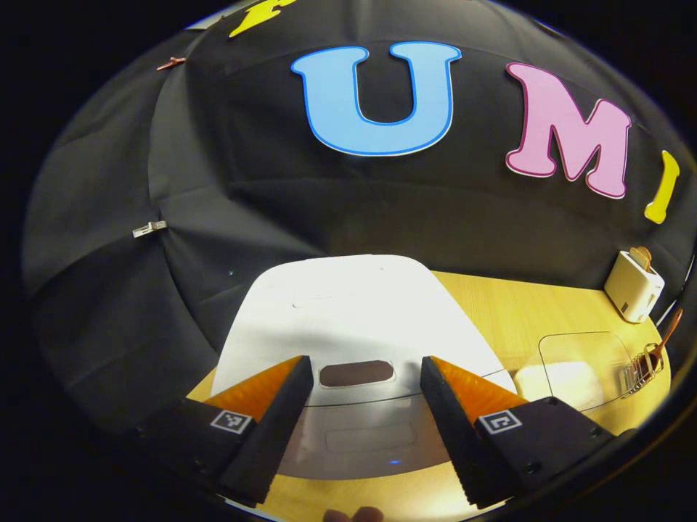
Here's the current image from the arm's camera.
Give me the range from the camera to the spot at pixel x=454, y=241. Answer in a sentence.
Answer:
The distance between the camera and the spot at pixel x=454, y=241 comes out to 519 millimeters.
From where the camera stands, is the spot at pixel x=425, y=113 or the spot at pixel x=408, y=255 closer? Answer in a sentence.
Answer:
Checking the spot at pixel x=425, y=113 against the spot at pixel x=408, y=255, the one with less depth is the spot at pixel x=425, y=113.
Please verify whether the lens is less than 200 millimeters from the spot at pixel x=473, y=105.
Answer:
No
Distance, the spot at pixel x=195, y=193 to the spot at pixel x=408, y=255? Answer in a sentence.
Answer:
The distance separating the spot at pixel x=195, y=193 and the spot at pixel x=408, y=255 is roughly 645 millimeters.
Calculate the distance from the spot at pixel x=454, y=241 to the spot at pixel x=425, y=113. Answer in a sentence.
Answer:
The straight-line distance between the spot at pixel x=454, y=241 and the spot at pixel x=425, y=113 is 342 millimeters.
